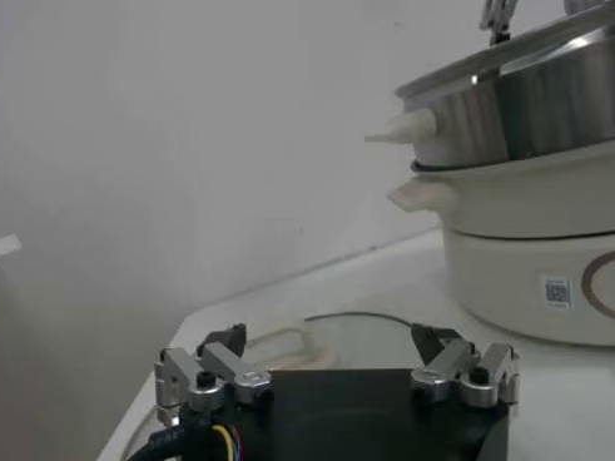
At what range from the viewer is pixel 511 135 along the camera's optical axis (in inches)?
10.45

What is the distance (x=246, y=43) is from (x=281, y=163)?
183 mm

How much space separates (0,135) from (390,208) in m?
0.610

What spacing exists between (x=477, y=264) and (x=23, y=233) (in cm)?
66.9

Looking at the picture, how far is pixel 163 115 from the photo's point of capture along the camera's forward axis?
24.68 inches

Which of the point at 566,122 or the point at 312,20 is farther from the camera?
the point at 312,20

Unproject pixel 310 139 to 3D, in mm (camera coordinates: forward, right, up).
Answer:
(650, 4, 142)

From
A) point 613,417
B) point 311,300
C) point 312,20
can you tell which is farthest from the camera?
point 312,20

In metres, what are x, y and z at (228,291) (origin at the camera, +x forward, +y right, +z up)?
(0.695, -0.133, -0.102)

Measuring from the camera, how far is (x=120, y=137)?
0.629 meters

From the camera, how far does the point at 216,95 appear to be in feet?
2.054

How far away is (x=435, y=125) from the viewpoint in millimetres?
307

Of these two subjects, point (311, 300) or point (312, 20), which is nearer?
point (311, 300)

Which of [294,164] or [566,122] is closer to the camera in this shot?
[566,122]

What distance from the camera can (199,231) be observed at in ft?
2.194

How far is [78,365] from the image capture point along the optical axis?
0.702m

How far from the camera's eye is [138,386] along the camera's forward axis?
2.357 ft

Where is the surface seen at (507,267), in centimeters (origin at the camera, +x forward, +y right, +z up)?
(29.8, 14.5, -2.7)

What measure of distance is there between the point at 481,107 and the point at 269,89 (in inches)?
16.44

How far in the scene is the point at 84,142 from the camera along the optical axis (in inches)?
24.65

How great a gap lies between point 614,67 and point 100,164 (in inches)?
25.03

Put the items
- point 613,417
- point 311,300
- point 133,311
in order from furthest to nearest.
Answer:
1. point 133,311
2. point 311,300
3. point 613,417

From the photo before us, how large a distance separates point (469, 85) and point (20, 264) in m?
0.703
